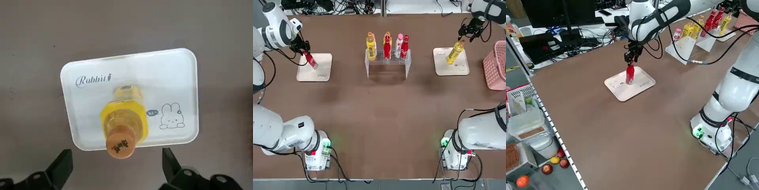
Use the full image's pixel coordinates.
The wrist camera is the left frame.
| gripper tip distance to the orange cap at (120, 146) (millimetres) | 9 |
